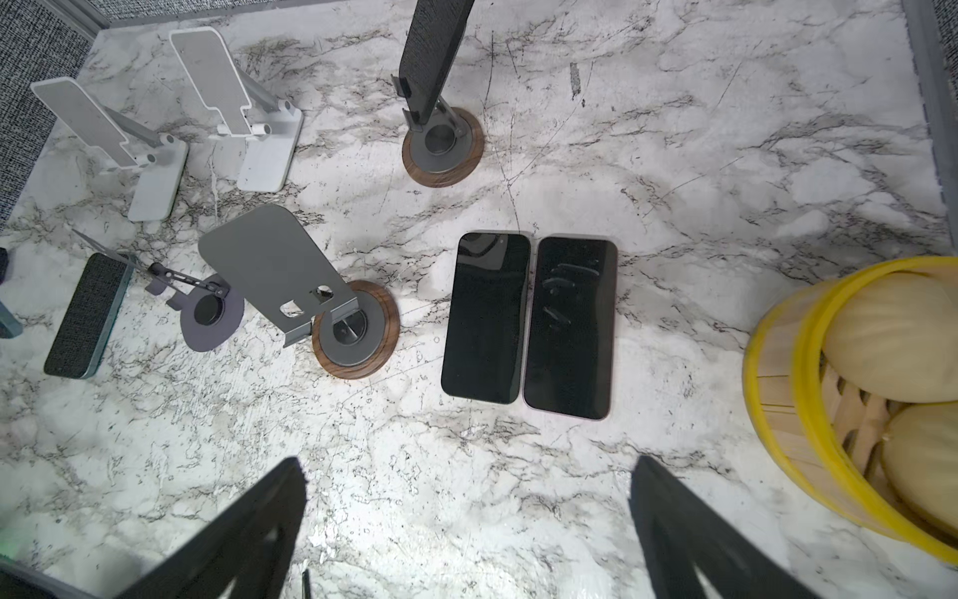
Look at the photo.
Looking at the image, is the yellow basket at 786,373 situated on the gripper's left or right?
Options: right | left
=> right
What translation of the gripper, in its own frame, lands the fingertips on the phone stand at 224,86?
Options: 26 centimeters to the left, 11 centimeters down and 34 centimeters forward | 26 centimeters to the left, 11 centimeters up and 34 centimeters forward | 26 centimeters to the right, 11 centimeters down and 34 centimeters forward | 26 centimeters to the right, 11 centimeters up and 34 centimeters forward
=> 26 centimeters to the left, 11 centimeters up and 34 centimeters forward
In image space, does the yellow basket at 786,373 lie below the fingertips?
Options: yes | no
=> no
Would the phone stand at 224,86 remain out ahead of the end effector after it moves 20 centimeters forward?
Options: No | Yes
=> Yes
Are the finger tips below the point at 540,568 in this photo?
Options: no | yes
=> no
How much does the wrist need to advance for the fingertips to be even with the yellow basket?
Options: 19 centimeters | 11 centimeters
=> 11 centimeters
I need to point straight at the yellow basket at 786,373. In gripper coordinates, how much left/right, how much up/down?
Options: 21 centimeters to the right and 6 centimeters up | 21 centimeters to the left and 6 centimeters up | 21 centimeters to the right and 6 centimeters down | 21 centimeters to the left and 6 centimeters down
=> 21 centimeters to the right and 6 centimeters down
